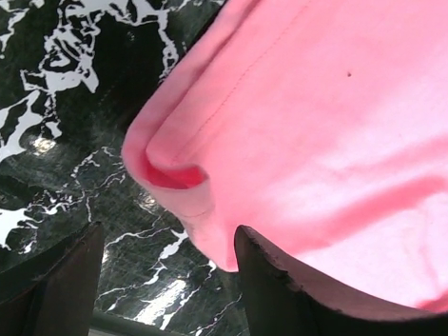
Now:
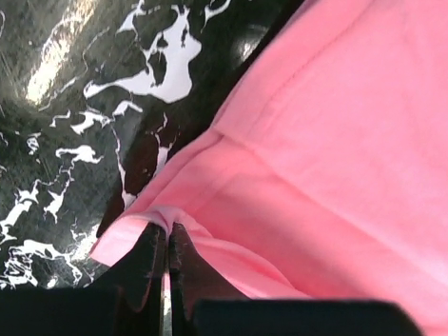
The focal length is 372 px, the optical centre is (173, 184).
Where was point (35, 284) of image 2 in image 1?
[94, 87]
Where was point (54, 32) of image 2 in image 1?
out of view
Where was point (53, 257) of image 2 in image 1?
[139, 20]
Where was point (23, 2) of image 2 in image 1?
out of view
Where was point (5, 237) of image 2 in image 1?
out of view
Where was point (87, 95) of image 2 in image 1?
out of view
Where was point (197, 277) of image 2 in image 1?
on the gripper
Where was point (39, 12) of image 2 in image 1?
out of view
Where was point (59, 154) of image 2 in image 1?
out of view
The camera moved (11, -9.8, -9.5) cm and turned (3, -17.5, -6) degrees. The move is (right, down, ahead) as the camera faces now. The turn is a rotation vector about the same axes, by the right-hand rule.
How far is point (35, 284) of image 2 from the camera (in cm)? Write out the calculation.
Match in image 1: (94, 87)
Lens distortion: small
Without the rotation = (94, 87) rotated by (-3, 17.5, 6) degrees = (218, 107)
Parallax in x = 218 - 35 = 183 px
Pixels from centre = 218 - 173 = 45 px
Depth = (focal length * move right - pixels from centre * move ahead) / parallax = (372 * 11 - 45 * (-9.5)) / 183 = (4092 - (-427.5)) / 183 = 4519.5 / 183 = 24.7 cm
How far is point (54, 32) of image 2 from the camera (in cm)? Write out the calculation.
Match in image 1: out of view, so can't triangulate
Depth by eye: about 15.6 cm
